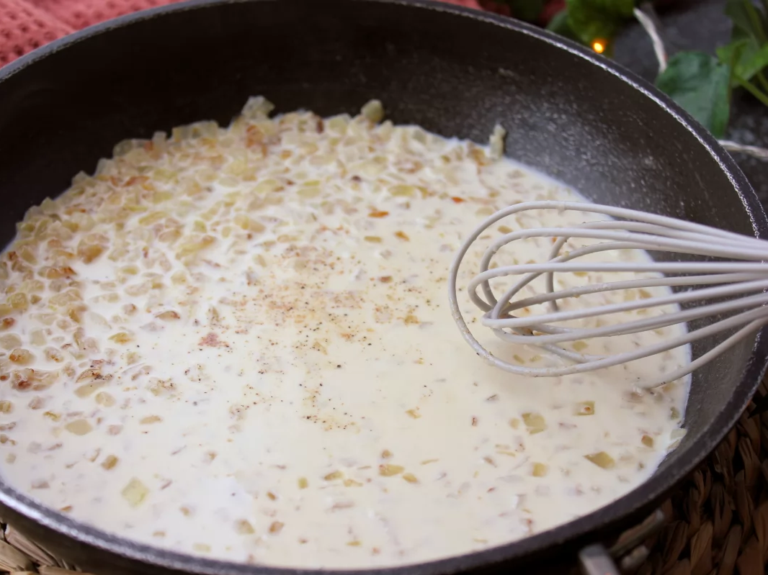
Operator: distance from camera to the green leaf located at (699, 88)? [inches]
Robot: 20.5 inches
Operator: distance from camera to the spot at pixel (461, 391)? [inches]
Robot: 16.9 inches
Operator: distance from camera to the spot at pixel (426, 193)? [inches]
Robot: 19.8 inches
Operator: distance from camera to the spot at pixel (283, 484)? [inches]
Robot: 15.9 inches
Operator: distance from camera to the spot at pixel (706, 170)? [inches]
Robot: 17.9 inches
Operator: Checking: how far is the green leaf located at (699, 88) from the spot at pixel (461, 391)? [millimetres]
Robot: 177 millimetres
